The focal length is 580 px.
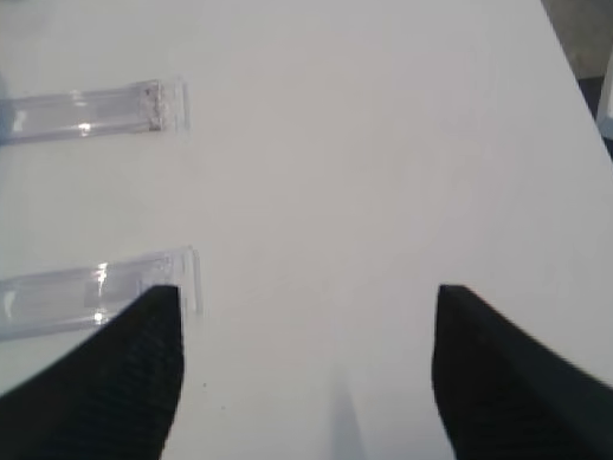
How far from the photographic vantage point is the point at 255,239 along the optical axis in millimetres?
342

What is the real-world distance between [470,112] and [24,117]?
294mm

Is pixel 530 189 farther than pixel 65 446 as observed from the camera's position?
Yes

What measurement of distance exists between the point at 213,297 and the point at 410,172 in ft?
0.480

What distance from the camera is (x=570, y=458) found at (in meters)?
0.066

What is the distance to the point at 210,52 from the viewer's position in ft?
1.325

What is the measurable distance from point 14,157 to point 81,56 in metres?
0.087

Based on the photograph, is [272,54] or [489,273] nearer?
[489,273]

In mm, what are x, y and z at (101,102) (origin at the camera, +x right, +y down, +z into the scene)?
(-135, -84, 380)

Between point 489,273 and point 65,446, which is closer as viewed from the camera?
point 65,446

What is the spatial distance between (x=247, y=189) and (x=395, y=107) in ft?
0.390

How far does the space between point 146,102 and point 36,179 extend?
8.4 cm

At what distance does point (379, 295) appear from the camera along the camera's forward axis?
1.085 ft

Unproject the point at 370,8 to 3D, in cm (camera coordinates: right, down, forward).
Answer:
(4.9, -16.7, 43.0)

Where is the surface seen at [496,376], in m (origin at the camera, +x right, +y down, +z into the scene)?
(0.029, 0.022, 0.090)

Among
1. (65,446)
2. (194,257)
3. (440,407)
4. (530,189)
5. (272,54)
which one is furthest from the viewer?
(272,54)

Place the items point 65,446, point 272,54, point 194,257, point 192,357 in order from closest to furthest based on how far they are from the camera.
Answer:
point 65,446
point 192,357
point 194,257
point 272,54

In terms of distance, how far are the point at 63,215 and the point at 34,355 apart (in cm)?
8.2

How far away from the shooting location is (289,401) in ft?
0.992

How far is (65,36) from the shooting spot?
0.403 metres

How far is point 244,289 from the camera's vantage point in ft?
1.078

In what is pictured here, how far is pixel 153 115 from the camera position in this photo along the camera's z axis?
0.378 metres

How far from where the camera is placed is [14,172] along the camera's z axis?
0.355 metres
